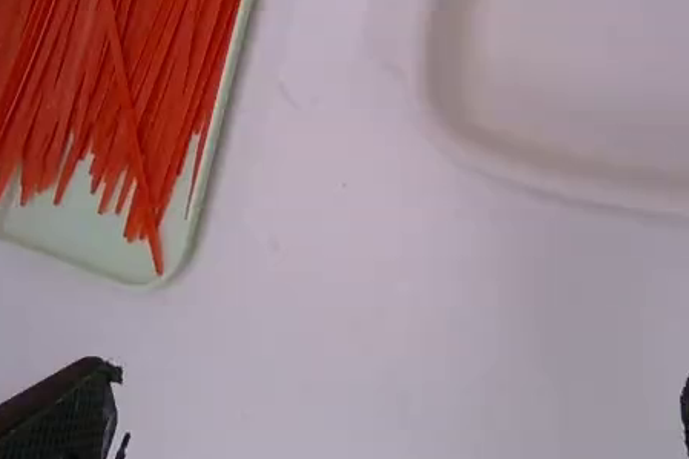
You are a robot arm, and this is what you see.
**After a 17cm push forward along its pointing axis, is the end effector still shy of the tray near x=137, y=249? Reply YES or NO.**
YES

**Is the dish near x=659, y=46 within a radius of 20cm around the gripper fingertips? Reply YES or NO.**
NO

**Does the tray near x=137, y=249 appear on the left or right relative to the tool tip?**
Should be left.

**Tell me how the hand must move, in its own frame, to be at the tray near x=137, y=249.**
It's 15.5cm to the left, 12.4cm down and 22.4cm forward.

